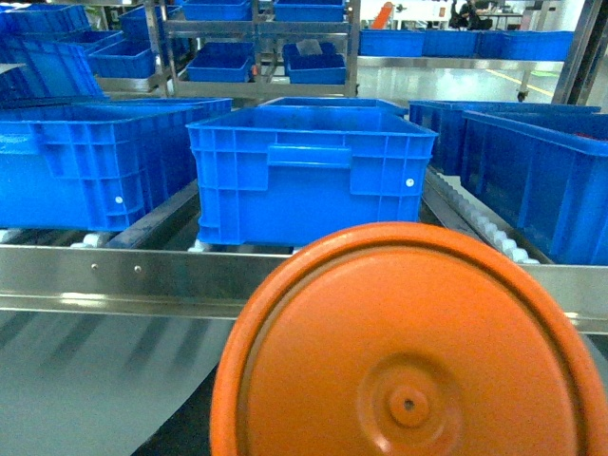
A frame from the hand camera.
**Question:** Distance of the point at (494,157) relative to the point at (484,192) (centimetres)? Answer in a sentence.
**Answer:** The direct distance between the point at (484,192) and the point at (494,157) works out to 9.0cm.

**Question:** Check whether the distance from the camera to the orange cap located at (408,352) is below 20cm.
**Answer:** yes

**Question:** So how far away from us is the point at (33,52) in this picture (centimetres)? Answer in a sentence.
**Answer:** The point at (33,52) is at a depth of 104.6cm.

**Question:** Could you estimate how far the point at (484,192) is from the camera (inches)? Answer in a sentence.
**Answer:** The distance from the camera to the point at (484,192) is 31.2in.

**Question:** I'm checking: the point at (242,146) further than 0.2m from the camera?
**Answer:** yes

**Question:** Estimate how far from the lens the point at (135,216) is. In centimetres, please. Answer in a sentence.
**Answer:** In camera coordinates, the point at (135,216) has a depth of 59.2cm.

